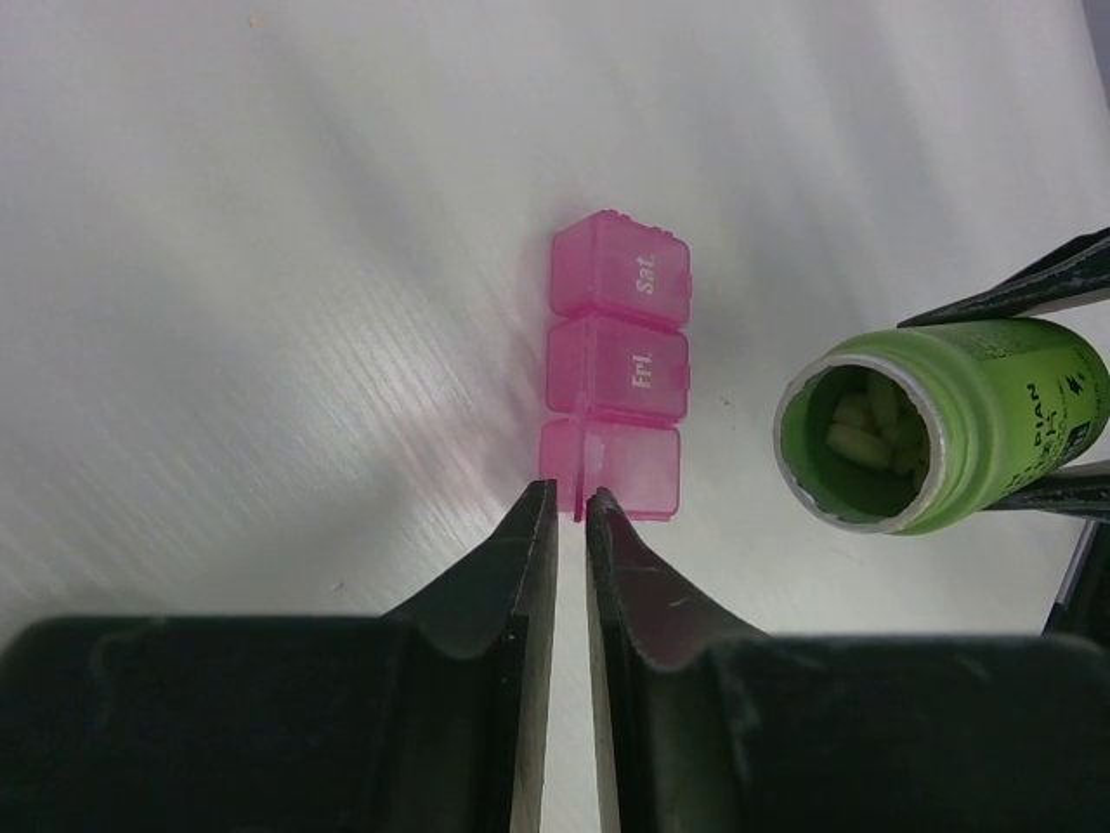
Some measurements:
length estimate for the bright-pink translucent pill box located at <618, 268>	41 mm
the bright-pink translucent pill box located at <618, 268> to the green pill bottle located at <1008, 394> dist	99 mm
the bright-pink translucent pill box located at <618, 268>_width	29 mm
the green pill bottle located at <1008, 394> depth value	150 mm
